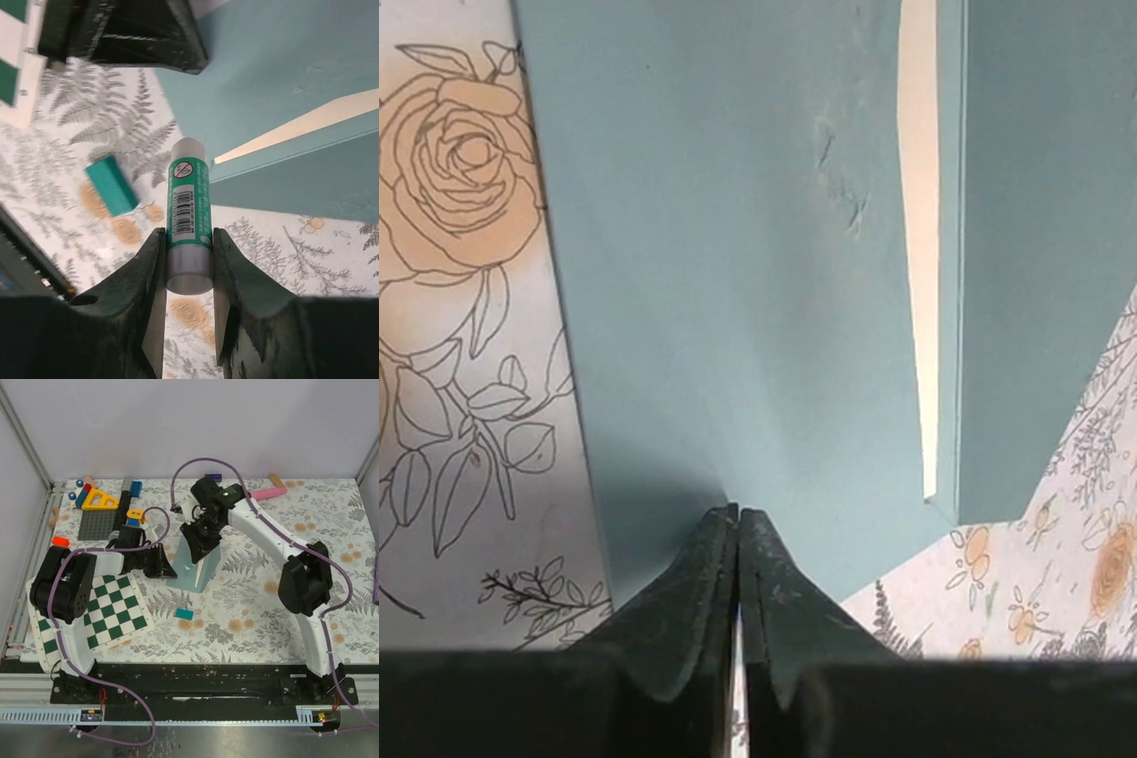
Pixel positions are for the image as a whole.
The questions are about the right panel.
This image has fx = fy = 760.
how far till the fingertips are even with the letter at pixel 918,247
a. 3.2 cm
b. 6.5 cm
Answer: b.
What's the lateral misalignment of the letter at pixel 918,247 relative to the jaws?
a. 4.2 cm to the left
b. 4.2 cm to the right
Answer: b.
